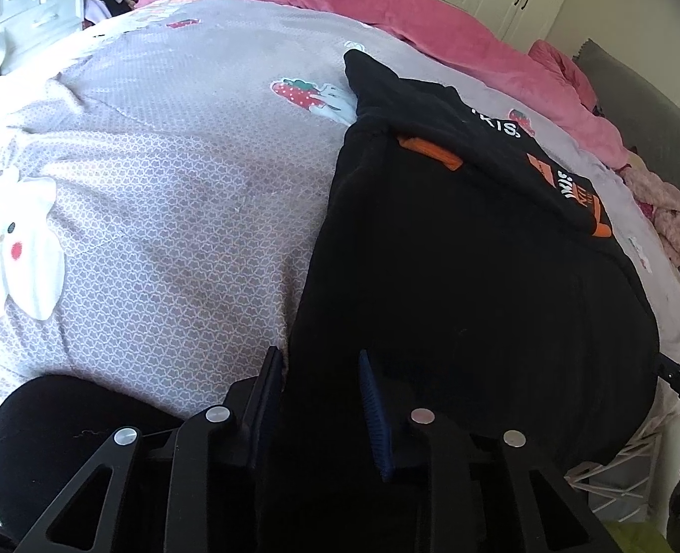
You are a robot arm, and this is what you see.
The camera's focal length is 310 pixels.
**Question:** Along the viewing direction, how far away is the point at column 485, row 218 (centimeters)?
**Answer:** I'd estimate 19.6 centimeters.

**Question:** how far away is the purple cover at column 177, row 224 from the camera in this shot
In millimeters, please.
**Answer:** Around 128 millimeters.

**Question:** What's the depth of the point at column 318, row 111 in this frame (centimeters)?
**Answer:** Maybe 23.0 centimeters.

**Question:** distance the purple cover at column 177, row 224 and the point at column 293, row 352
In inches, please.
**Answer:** About 3.1 inches.

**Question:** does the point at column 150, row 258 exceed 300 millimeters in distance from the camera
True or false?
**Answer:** False

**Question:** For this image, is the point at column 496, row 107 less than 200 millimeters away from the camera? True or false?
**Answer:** False

